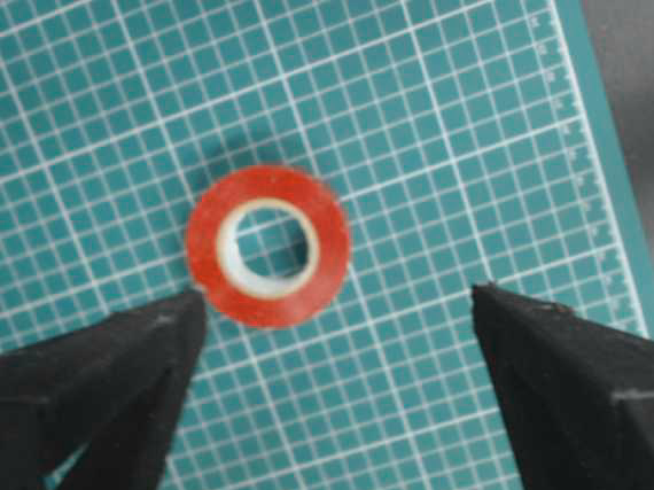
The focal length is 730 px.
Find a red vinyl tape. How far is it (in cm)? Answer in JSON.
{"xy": [258, 301], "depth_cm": 26.6}
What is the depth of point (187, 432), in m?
0.298
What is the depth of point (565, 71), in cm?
25.8
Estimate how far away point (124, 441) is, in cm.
13.1
